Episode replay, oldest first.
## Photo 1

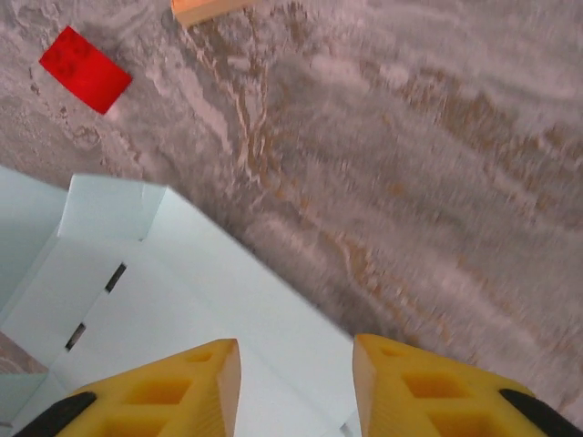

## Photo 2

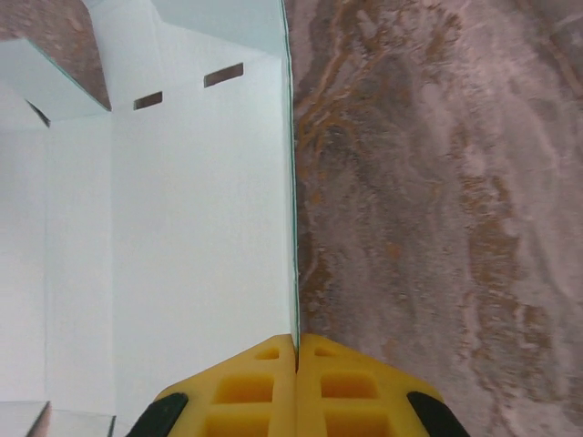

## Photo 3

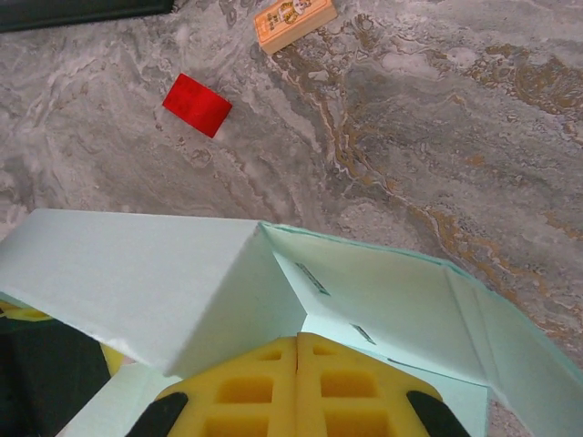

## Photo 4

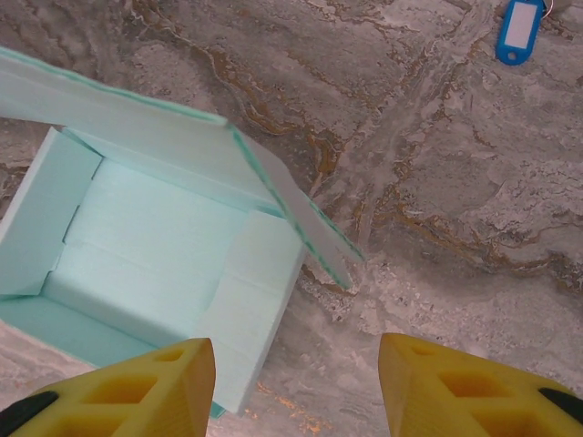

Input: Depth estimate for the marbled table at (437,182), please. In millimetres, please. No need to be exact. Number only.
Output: 225
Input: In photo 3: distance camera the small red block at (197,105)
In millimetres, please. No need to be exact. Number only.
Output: 281
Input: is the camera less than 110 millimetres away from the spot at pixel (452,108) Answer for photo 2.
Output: nope
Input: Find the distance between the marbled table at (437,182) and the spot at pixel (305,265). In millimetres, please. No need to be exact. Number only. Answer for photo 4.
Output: 99
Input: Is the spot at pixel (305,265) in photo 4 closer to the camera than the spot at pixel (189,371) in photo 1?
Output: nope
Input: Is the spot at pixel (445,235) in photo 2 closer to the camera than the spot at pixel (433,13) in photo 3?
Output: yep
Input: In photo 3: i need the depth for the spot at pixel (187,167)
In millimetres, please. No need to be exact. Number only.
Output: 300
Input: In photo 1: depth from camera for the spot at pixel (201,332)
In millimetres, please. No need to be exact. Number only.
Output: 198
